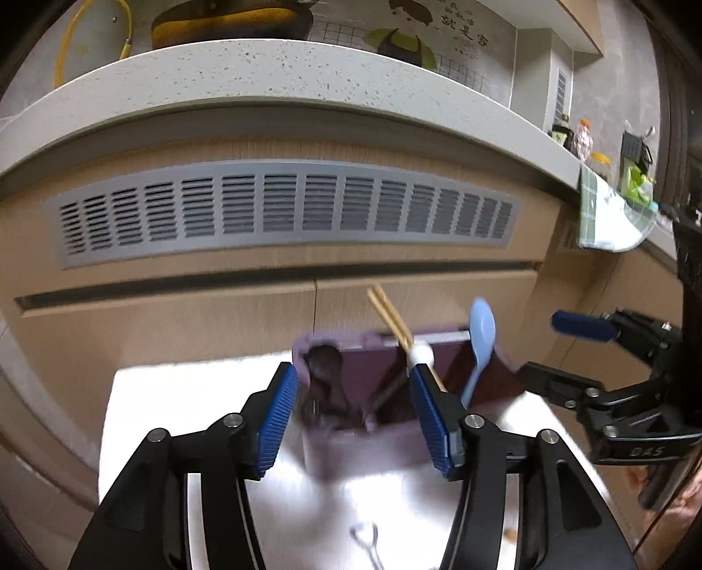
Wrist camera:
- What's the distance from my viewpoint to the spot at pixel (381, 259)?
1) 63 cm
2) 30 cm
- 2) 30 cm
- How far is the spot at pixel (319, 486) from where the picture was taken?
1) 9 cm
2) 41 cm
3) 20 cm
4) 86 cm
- 3) 20 cm
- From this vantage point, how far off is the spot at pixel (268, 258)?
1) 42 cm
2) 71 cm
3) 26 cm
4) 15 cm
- 3) 26 cm
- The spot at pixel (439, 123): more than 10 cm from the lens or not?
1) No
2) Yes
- 2) Yes
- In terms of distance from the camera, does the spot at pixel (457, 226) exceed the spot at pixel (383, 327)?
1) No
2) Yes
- 1) No
